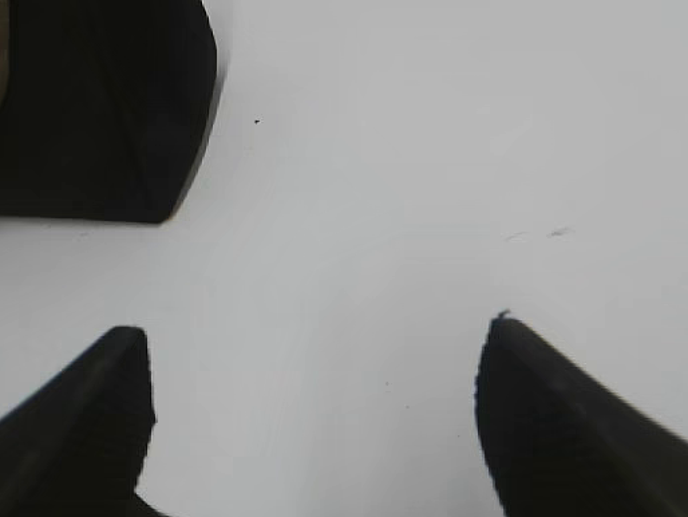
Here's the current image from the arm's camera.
Along the camera's viewing axis, the spot at pixel (x=68, y=280) is 16 inches out.
From where the picture was taken, the spot at pixel (x=145, y=319) is about 15 inches away.
The spot at pixel (x=453, y=342) sits 15 inches from the camera.
The estimated depth of the spot at pixel (x=67, y=449) from the camera is 3 inches.
